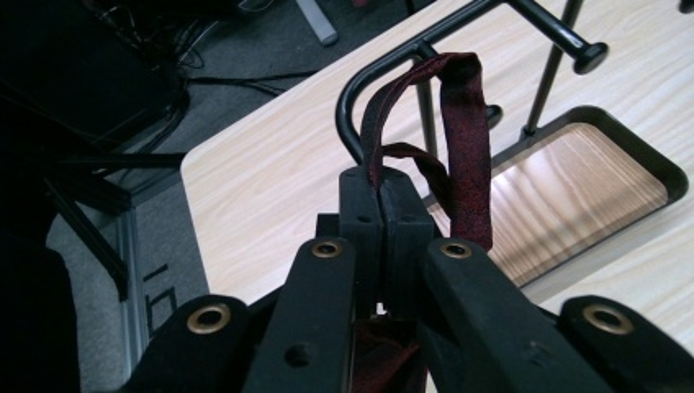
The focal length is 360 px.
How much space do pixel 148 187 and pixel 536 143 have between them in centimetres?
135.9

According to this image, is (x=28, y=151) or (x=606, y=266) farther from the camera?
(x=28, y=151)

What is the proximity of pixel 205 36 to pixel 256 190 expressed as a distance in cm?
149.6

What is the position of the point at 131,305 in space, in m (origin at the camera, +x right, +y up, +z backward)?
(-0.688, -0.347, -1.127)

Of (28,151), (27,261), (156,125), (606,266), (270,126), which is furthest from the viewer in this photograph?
(156,125)

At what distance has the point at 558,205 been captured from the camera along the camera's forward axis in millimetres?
284

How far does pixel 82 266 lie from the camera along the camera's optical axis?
49.47 inches

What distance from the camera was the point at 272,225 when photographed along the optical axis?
36.8cm

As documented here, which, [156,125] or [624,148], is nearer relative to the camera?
[624,148]

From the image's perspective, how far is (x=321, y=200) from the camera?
1.189ft

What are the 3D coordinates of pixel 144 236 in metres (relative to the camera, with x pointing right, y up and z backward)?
(-0.705, -0.139, -1.231)

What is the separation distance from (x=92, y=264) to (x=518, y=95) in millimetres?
1439

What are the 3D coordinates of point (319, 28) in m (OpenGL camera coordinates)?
(-0.101, 0.625, -1.316)

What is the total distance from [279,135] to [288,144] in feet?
0.07

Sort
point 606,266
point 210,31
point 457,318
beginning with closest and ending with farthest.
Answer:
point 457,318 < point 606,266 < point 210,31

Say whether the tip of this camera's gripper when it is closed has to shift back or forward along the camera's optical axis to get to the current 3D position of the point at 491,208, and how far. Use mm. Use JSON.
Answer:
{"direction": "forward", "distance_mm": 187}

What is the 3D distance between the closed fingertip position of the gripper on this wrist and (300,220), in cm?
25.7

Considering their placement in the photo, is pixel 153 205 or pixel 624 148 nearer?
pixel 624 148

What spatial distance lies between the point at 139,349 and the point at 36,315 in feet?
0.98

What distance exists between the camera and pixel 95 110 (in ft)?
4.07

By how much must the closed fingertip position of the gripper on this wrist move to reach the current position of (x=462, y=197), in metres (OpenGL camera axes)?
(0.032, 0.002, -0.018)

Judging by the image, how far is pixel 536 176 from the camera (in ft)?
0.98

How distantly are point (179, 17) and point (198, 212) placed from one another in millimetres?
1460

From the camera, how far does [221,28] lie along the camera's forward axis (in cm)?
158.0

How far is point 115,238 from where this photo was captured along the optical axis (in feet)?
4.12

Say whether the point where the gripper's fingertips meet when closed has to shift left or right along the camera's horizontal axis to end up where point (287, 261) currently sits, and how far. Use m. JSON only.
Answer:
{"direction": "left", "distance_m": 0.068}

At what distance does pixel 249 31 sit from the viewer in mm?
1511
